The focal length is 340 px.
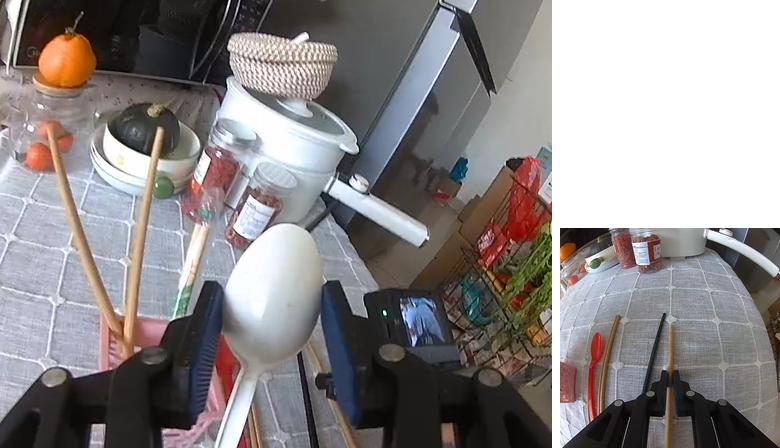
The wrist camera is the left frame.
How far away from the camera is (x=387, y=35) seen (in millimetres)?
613

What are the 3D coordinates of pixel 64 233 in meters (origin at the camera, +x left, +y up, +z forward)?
(0.252, -0.014, 0.348)

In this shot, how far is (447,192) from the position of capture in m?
2.445

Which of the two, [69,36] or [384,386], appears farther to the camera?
[69,36]

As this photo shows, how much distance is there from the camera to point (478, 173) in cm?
246.0

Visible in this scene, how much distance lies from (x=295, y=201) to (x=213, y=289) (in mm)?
432

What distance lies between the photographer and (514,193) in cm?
55.1

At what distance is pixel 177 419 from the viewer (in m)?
0.066

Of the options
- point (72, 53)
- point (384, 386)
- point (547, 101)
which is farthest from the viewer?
point (547, 101)

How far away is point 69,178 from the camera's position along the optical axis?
16.49 inches

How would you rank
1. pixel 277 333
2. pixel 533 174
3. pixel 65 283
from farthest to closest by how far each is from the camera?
1. pixel 533 174
2. pixel 65 283
3. pixel 277 333

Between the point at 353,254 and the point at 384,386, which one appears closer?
the point at 384,386

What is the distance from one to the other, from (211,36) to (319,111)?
0.834 ft

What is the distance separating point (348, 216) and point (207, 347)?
686 mm

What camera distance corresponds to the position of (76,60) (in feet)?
1.091

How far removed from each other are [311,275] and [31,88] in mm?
464

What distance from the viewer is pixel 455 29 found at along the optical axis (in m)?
0.517

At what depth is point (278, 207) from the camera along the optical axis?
46.0 centimetres

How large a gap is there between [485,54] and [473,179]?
212.9 cm

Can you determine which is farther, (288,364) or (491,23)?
(491,23)

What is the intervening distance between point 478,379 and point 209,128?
76.4cm

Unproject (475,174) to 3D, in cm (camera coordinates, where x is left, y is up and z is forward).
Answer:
(-168.7, 39.3, 248.3)

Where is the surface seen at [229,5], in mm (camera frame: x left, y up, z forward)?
(83, 396, 516)
